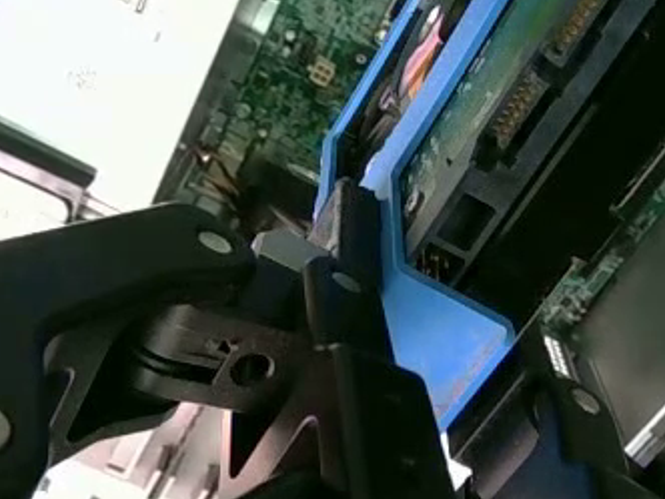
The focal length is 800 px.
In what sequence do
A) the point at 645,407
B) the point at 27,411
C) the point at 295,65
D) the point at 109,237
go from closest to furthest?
the point at 27,411 < the point at 109,237 < the point at 645,407 < the point at 295,65

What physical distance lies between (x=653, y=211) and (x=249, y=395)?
39.4 cm

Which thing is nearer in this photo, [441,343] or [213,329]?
[213,329]

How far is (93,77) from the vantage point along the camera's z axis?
29.6 cm

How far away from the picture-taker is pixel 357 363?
96mm

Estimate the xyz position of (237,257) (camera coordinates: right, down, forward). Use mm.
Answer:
(-13, 1, 111)

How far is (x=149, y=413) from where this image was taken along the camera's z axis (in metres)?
0.11

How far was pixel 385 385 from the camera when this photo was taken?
0.09 meters

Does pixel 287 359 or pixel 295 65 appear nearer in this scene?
pixel 287 359

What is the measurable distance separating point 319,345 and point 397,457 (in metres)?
0.02

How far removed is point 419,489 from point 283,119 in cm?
37.8

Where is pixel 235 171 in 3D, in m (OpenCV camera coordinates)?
(-0.052, -0.041, 0.437)

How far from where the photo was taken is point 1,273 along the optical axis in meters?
0.09

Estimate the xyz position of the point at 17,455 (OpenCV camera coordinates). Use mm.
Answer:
(-28, 18, 69)

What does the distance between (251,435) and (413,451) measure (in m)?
0.04

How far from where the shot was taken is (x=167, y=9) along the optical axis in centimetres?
28.4

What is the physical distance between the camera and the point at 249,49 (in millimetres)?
430

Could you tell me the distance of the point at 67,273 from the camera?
0.09 meters

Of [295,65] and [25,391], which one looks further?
[295,65]

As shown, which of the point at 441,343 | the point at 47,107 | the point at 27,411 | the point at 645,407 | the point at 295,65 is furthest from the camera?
the point at 295,65

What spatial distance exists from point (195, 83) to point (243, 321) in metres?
0.20

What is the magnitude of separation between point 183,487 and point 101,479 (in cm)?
6.7

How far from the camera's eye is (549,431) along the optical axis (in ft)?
0.38
